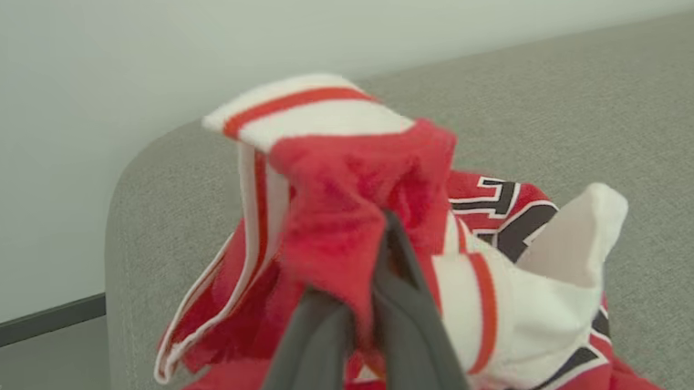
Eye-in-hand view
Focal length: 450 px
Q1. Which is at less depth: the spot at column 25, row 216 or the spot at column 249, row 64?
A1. spot at column 249, row 64

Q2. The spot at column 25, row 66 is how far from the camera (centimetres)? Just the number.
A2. 37.6

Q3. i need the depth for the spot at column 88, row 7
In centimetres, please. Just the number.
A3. 35.3

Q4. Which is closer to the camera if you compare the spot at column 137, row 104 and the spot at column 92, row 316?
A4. spot at column 137, row 104

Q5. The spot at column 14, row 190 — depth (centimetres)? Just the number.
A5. 47.3

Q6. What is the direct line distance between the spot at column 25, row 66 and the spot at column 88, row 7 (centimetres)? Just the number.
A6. 8.1

